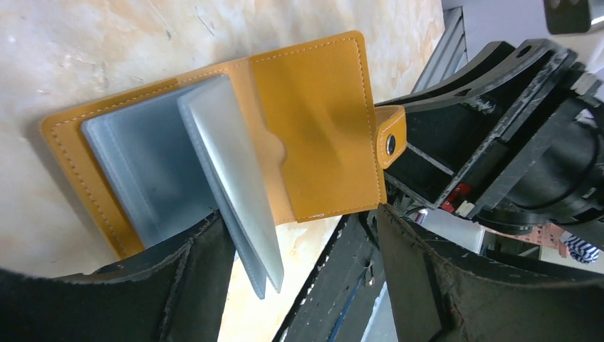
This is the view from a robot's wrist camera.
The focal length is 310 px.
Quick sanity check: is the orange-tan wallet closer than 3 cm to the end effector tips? nope
